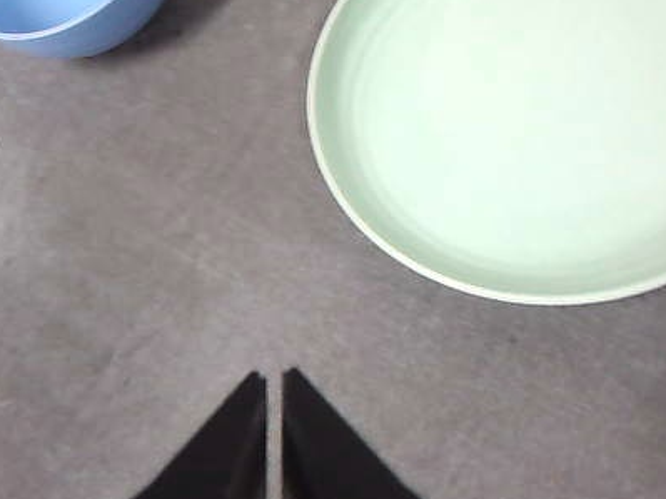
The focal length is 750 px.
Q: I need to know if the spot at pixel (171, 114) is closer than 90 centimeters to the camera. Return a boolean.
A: true
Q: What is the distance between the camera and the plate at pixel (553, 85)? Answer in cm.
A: about 33.9 centimeters
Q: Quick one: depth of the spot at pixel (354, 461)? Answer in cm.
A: about 9.2 centimeters
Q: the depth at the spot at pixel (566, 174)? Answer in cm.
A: about 32.5 centimeters
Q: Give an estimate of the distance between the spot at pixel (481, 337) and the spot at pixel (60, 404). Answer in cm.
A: about 19.4 centimeters
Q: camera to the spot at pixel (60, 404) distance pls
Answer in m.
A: about 0.348 meters
